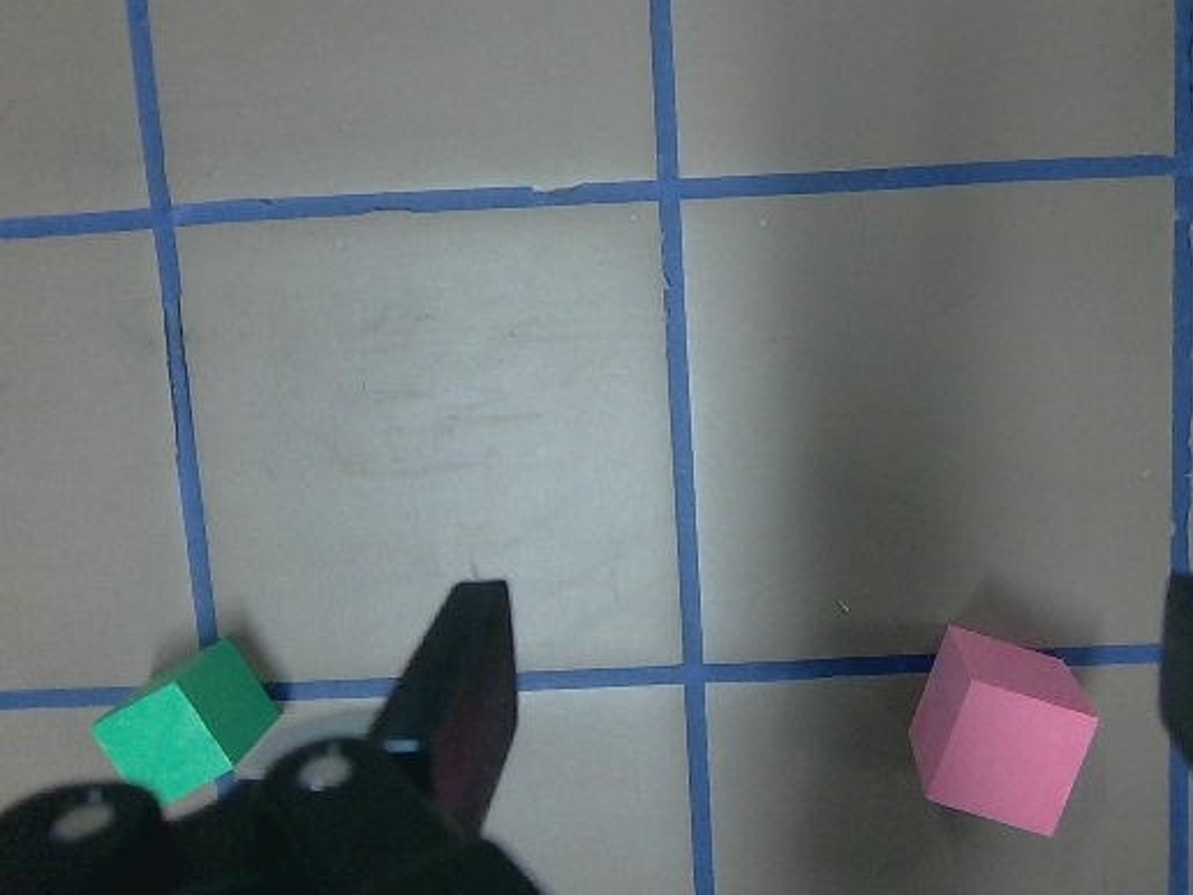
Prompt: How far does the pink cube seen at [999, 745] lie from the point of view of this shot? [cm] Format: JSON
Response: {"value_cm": 47.0}

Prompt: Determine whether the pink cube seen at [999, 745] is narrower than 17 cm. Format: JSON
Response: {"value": true}

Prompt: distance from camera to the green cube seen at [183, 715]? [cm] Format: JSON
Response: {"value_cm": 49.2}

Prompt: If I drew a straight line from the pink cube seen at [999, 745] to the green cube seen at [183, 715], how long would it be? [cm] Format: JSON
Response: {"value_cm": 36.8}

